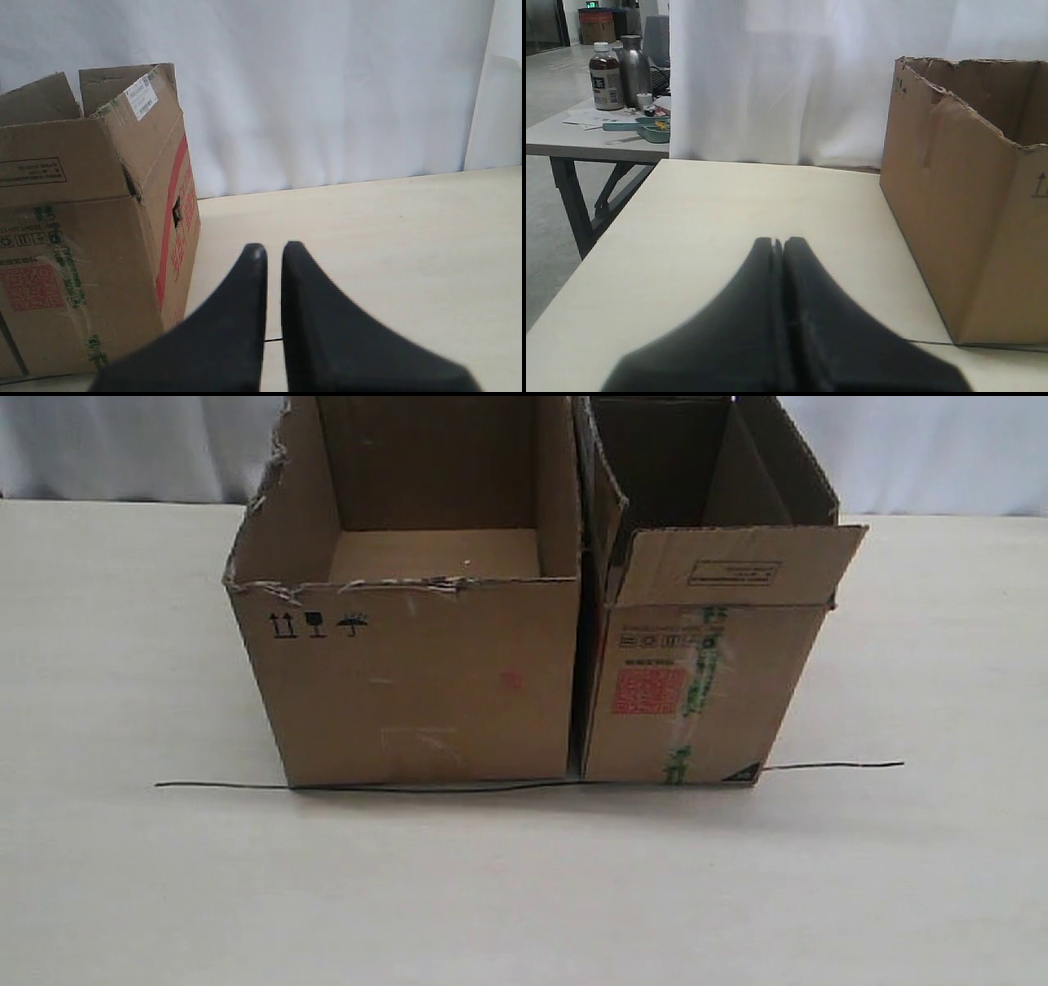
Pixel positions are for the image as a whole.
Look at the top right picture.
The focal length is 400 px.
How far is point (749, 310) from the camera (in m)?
0.07
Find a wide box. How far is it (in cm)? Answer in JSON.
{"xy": [967, 213], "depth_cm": 35.5}
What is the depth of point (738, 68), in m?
0.65
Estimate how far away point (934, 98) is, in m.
0.43
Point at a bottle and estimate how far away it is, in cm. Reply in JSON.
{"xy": [606, 76], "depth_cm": 98.7}
